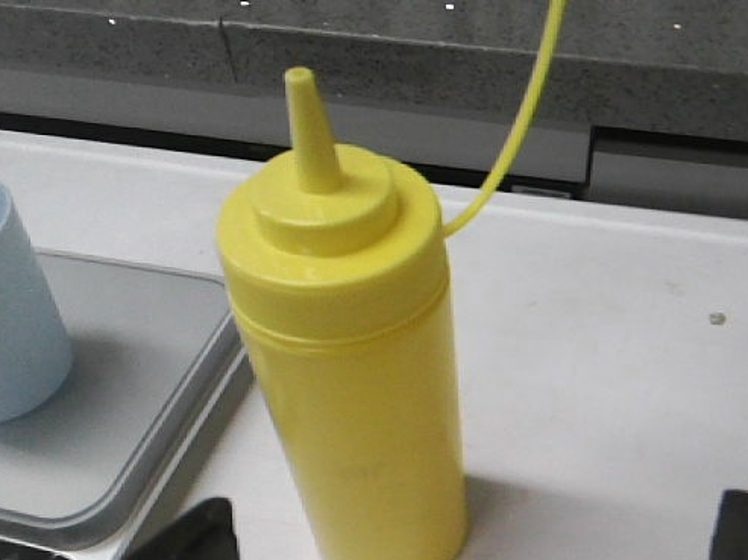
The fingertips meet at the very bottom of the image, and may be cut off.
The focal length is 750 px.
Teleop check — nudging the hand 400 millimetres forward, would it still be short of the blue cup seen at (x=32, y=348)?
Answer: no
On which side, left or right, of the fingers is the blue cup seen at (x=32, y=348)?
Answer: Looks like left.
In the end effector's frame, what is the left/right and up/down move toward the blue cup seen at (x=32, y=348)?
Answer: Go 181 millimetres to the left and 35 millimetres down.
